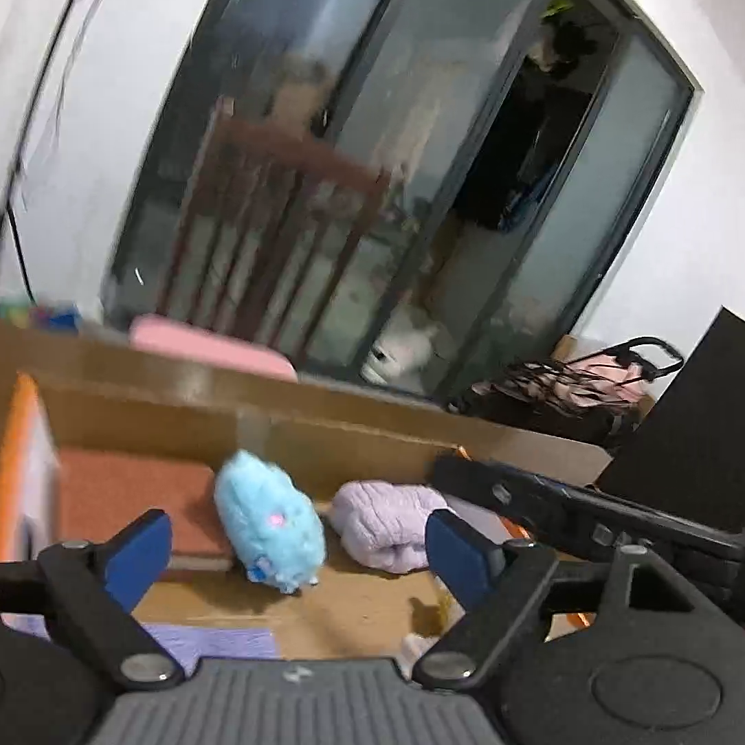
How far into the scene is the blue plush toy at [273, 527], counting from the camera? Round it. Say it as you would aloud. Eleven inches.
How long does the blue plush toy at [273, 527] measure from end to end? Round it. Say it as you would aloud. Three inches.
